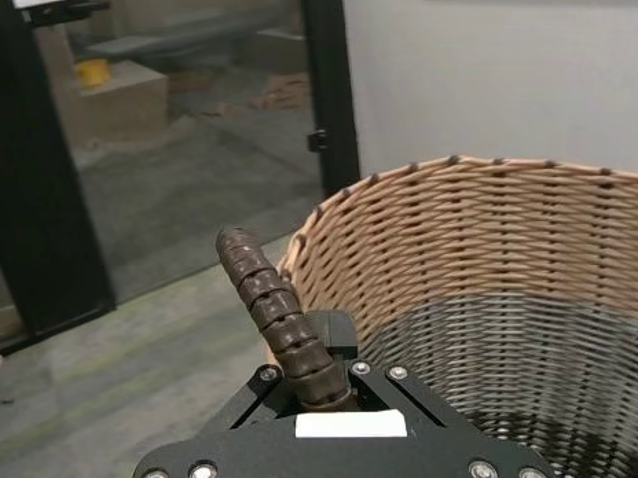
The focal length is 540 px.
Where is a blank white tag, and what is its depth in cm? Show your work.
Position in the image: (349, 426)
Endpoints: (294, 423), (404, 423)
Size in pixels = 404 − 294 = 110 px
True size ≈ 2.3 cm
Depth = focal length × true size ÷ size in pixels = 540 × 2.3 ÷ 110 = 11.3 cm
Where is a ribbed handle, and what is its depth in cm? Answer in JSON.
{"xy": [275, 319], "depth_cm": 12.9}
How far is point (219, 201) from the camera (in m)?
1.977
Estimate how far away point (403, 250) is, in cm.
37.0
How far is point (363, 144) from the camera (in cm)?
211.1
